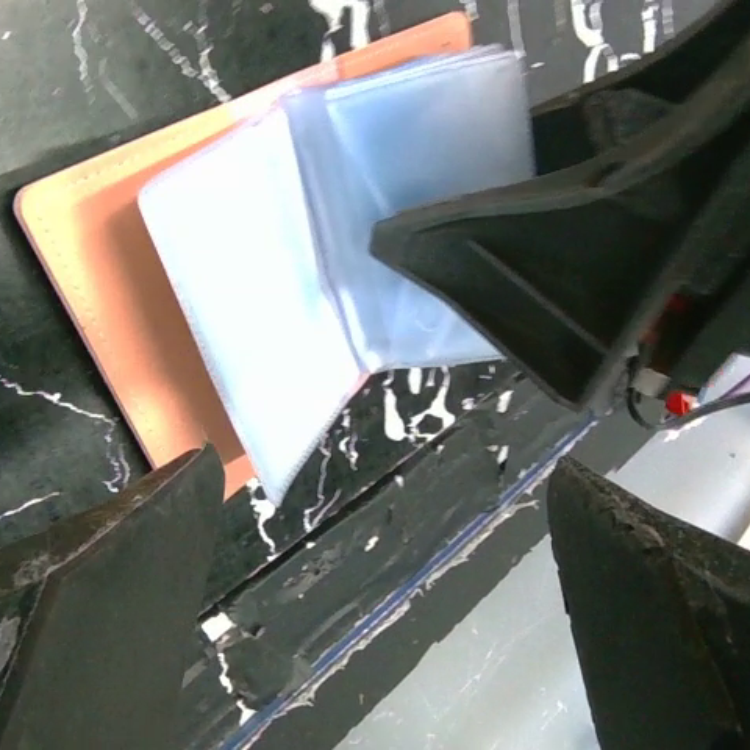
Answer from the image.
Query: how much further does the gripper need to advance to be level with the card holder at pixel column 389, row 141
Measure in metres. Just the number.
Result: 0.094
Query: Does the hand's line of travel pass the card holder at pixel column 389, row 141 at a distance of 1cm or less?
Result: No
